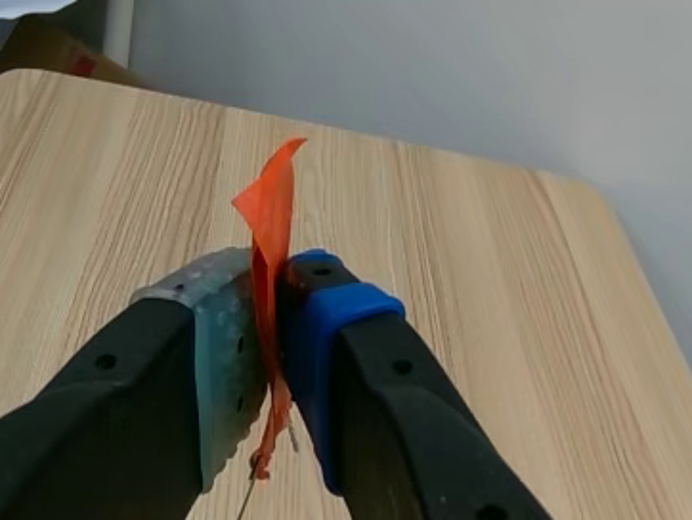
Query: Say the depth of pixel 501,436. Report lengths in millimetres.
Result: 504 millimetres
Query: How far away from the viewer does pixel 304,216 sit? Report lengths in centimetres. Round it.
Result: 62 centimetres
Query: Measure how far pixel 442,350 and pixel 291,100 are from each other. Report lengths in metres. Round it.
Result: 0.49 metres
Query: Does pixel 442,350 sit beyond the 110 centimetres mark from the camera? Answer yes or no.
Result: no
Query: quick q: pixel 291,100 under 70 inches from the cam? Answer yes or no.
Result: yes
